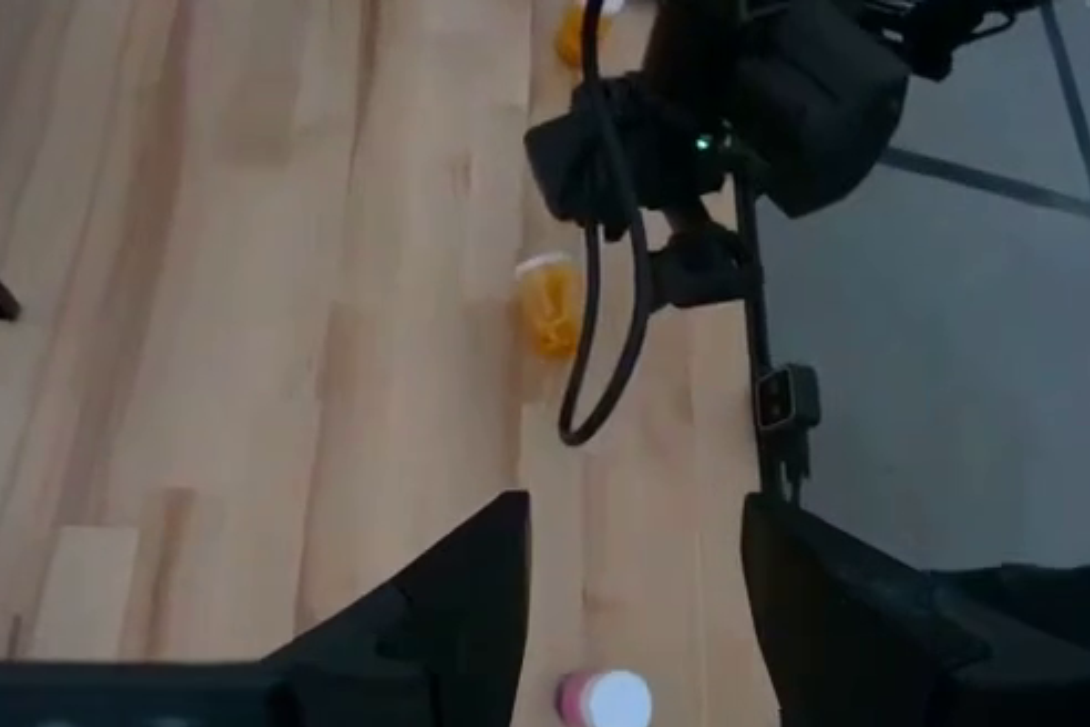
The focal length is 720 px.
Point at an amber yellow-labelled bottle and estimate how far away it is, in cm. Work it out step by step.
Location: (548, 278)
Edges: (545, 253), (562, 358)
Apparent span = √((562 − 545)² + (358 − 253)²) = 106 px
Real span ≈ 8.7 cm
Depth = focal length × real span ÷ apparent span = 720 × 8.7 ÷ 106 = 59.1 cm
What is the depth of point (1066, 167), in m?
2.349
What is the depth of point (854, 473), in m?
1.688
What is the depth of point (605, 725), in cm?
40.7
